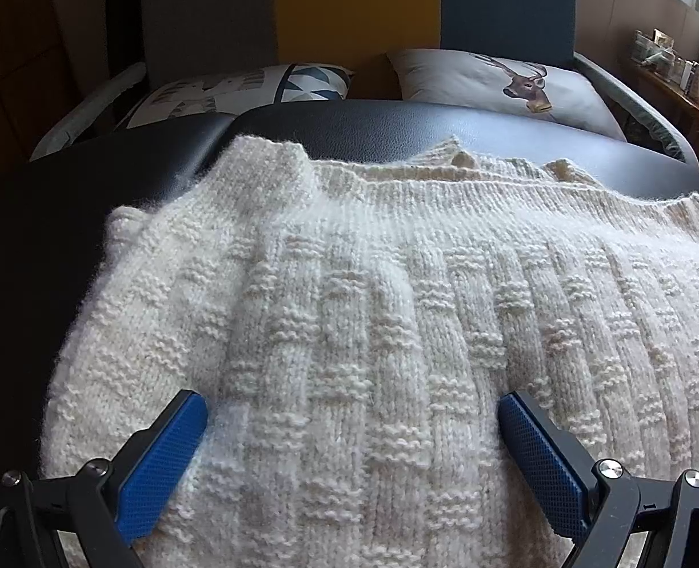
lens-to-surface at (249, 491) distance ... 9 cm
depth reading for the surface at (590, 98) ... 55 cm
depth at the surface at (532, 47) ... 64 cm
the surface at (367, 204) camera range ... 17 cm
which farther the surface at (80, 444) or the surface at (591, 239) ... the surface at (591, 239)
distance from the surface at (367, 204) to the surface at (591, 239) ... 12 cm
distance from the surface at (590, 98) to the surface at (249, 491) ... 87 cm
